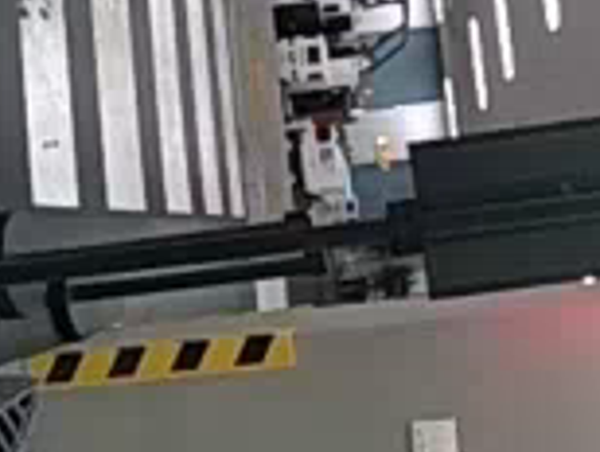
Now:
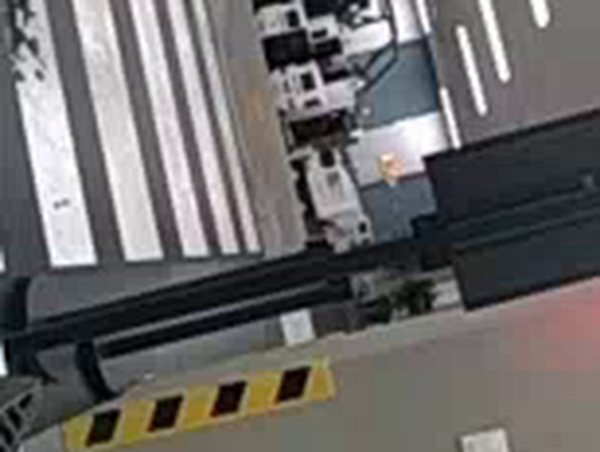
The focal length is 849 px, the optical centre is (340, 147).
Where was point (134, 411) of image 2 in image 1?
[96, 355]
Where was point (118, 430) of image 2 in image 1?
[79, 372]
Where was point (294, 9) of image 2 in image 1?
out of view
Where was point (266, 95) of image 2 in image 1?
[271, 63]
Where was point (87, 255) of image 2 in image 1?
[70, 198]
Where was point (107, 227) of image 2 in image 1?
[93, 173]
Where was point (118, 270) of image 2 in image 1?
[100, 217]
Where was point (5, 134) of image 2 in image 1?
[2, 69]
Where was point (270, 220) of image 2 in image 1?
[258, 186]
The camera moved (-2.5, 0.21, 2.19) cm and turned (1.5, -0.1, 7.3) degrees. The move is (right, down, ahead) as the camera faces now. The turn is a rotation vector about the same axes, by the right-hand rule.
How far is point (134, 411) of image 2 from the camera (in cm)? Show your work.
In image 1: (96, 355)
Lens distortion: small
Corrected for the turn = (96, 355) rotated by (-1.5, 0.1, -7.3) degrees = (126, 408)
Shift in x = 126 - 134 = -8 px, too small to triangulate
Depth ≈ 244.1 cm
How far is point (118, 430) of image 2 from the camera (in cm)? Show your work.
In image 1: (79, 372)
Lens distortion: small
Corrected for the turn = (79, 372) rotated by (-1.5, 0.1, -7.3) degrees = (111, 427)
Shift in x = 111 - 118 = -7 px, too small to triangulate
Depth ≈ 243.0 cm
